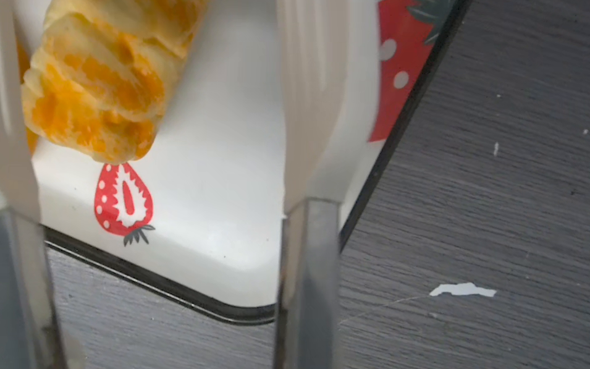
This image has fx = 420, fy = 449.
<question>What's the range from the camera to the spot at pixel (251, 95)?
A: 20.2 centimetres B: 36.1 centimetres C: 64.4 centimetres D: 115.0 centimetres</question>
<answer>A</answer>
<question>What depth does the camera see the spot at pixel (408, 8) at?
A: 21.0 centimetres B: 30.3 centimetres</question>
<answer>A</answer>
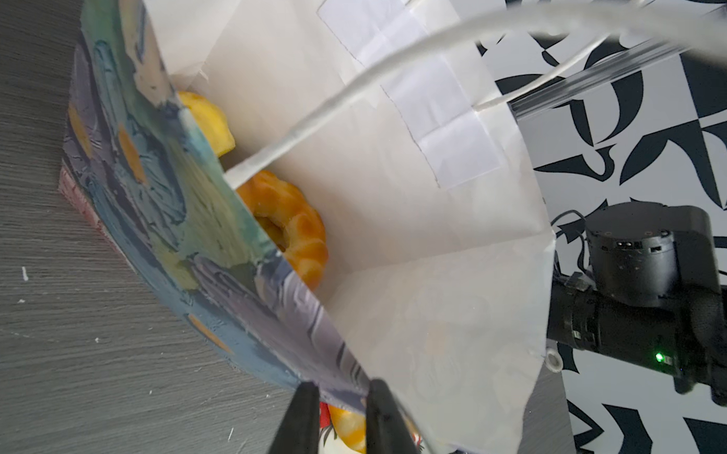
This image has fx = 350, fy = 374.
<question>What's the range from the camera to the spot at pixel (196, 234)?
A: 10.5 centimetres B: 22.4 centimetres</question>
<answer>A</answer>
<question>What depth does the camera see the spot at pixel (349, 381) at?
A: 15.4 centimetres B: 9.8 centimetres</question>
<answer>B</answer>
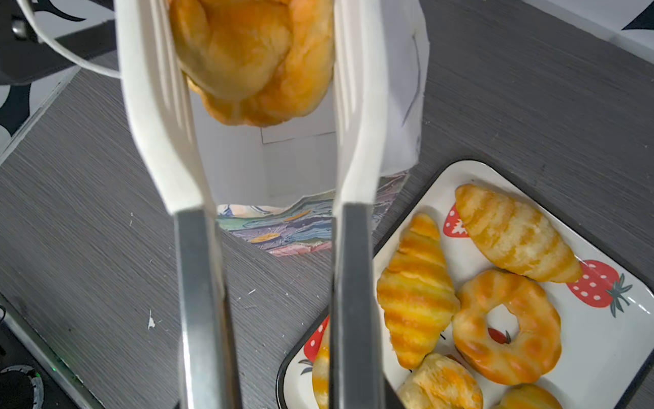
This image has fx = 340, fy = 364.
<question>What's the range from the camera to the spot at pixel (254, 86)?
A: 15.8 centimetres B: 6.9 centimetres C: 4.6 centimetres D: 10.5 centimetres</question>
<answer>D</answer>
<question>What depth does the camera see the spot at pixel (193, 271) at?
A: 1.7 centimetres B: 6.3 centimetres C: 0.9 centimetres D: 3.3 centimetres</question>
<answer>B</answer>
